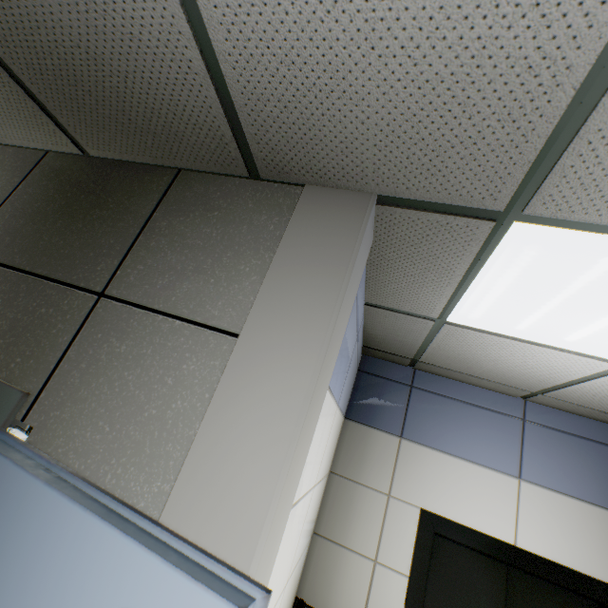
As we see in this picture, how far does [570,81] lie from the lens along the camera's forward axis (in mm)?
692

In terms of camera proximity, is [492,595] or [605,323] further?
[492,595]

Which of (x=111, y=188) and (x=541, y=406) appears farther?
(x=541, y=406)

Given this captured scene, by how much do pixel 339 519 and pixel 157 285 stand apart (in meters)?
2.63

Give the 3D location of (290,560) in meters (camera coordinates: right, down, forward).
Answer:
(-0.07, 1.36, 1.61)

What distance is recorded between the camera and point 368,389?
3.12m

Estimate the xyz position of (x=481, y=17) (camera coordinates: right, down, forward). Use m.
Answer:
(0.38, -0.61, 0.65)

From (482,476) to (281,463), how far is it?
2.66m

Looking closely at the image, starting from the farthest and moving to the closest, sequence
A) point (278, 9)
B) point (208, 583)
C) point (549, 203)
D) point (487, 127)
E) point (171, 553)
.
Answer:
point (549, 203) → point (487, 127) → point (278, 9) → point (171, 553) → point (208, 583)

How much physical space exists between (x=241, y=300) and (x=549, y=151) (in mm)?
1040

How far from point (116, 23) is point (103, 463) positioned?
1.35 metres

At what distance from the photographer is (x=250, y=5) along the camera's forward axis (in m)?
0.76

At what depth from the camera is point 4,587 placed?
0.71 metres

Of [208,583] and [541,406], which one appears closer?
[208,583]

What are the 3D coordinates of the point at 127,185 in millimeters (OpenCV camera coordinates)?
(-866, -581, 1493)

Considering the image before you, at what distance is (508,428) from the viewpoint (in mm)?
2773

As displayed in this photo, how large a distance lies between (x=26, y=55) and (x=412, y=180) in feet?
4.98

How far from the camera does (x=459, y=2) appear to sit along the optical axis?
0.64 metres

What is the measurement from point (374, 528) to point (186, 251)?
9.12 ft

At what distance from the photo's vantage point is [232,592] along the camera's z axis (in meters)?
0.63

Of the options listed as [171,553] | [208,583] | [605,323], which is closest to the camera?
[208,583]

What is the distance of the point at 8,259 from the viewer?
4.62 ft

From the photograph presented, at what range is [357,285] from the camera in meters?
1.31
